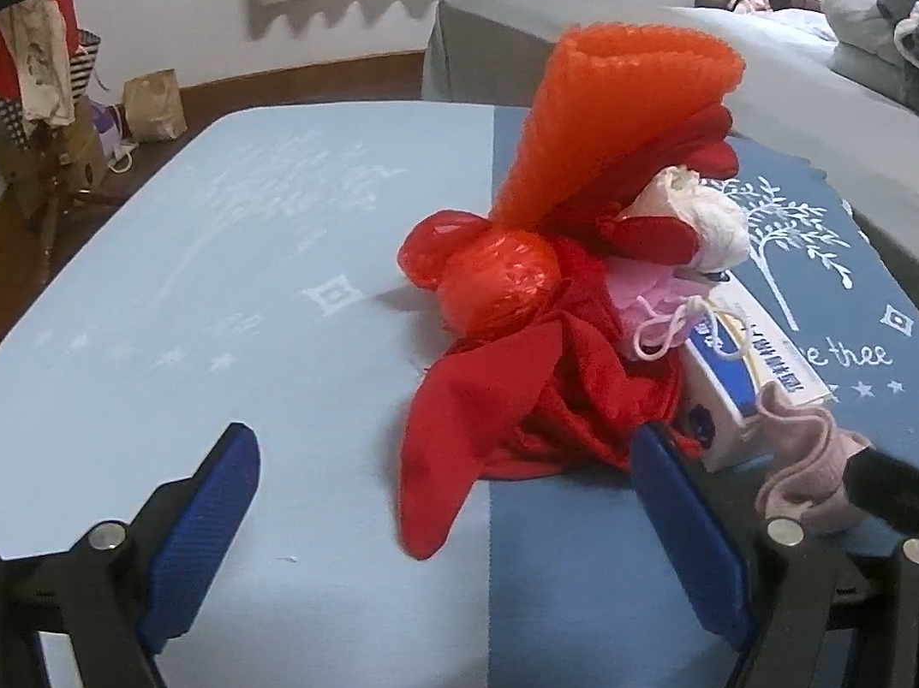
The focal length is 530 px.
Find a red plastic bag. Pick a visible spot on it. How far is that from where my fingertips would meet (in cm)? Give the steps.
Where the fingertips would meet: at (443, 420), depth ≈ 13.1 cm
Red plastic bag: at (497, 281), depth ≈ 19.8 cm
Ahead = object depth - fingertip depth = 19.8 - 13.1 = 6.7 cm
Right of the fingertips ≈ 2.0 cm
Down from the fingertips ≈ -3.5 cm
Distance = sqrt(ahead^2 + right^2 + down^2) = sqrt(6.7^2 + 2.0^2 + (-3.5)^2) = 7.8 cm
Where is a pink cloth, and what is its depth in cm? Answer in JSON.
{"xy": [814, 461], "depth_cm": 13.3}
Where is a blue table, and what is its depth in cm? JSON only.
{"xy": [103, 384], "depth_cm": 20.4}
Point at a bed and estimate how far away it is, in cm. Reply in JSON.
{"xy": [874, 102], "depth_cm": 95.7}
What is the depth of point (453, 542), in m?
0.160
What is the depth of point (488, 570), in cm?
15.2
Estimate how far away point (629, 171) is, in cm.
21.1
